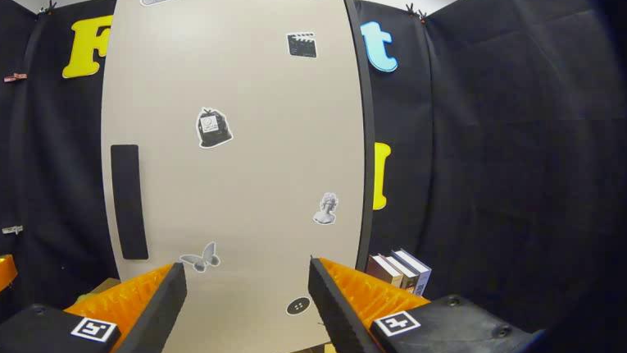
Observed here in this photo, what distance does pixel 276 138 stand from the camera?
0.343 metres

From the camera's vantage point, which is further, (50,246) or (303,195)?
(50,246)

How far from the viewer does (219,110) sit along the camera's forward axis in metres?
0.302

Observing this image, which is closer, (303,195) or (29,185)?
(303,195)

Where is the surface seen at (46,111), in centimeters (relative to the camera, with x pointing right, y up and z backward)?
(-93.6, 23.9, -53.7)

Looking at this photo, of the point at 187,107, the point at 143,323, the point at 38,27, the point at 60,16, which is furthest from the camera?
the point at 60,16

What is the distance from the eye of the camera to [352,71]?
1.213ft

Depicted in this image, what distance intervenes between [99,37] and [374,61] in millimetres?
1135

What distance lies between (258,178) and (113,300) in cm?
26.9

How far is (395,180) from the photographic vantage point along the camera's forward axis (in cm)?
109.5

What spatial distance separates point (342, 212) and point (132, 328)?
1.140ft

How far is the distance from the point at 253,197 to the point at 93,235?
2.673ft

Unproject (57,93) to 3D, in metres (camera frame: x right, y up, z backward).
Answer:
(-0.900, 0.318, -0.555)

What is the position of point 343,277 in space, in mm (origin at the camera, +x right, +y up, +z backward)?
(19, -60, -129)

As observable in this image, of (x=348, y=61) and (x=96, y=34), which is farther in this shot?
(x=96, y=34)

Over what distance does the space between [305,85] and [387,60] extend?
34.27 inches

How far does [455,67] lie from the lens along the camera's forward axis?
3.200 feet

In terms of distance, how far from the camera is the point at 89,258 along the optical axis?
682 mm

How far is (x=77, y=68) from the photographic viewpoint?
58.2 cm

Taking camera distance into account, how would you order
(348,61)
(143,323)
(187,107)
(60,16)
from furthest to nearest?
(60,16) > (348,61) > (187,107) > (143,323)

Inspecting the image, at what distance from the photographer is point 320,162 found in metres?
0.373

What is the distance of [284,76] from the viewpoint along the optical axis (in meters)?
0.336

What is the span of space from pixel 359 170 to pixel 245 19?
30.0 cm
